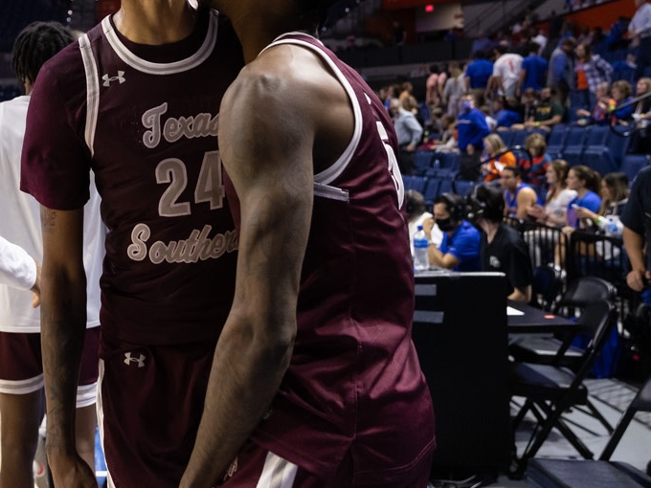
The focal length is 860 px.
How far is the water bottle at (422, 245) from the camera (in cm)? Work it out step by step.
Edge pixels: (420, 225), (423, 270)
True size ≈ 29.2 cm
Apparent size = sqrt((423 - 420)^2 + (270 - 225)^2) = 45 px
Distance from the camera = focal length * true size / apparent size = 860 * 29.2 / 45 = 558.0 cm
